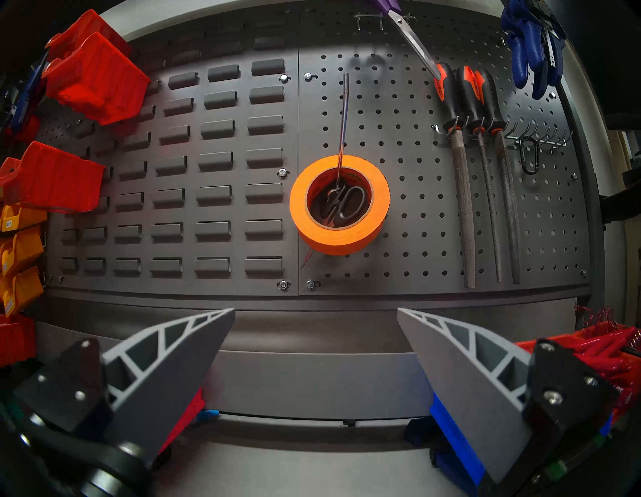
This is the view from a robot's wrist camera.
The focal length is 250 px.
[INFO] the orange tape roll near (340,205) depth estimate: 292 millimetres.
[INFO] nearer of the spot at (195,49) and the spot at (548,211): The spot at (548,211).
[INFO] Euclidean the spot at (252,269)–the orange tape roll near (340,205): 144 millimetres.
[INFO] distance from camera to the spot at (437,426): 303 millimetres.
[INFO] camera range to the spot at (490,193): 293 millimetres.
